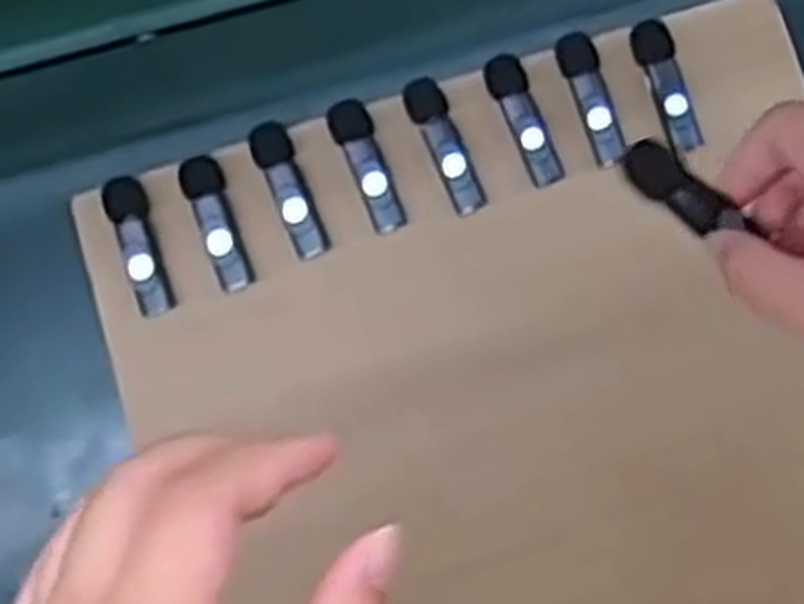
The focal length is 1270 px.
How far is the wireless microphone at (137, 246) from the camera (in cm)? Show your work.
Edges: (117, 177), (158, 315)
Physical size across the view ≈ 6.7 cm
Size in pixels = √((158 − 117)² + (315 − 177)²) = 144 px
Depth = focal length × physical size ÷ size in pixels = 1270 × 6.7 ÷ 144 = 59.1 cm
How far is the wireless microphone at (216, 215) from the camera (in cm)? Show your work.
Edges: (194, 157), (239, 290)
Physical size across the view ≈ 6.6 cm
Size in pixels = √((239 − 194)² + (290 − 157)²) = 140 px
Depth = focal length × physical size ÷ size in pixels = 1270 × 6.6 ÷ 140 = 59.9 cm
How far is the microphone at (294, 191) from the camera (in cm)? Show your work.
Edges: (261, 124), (320, 255)
Physical size across the view ≈ 6.7 cm
Size in pixels = √((320 − 261)² + (255 − 124)²) = 144 px
Depth = focal length × physical size ÷ size in pixels = 1270 × 6.7 ÷ 144 = 59.1 cm
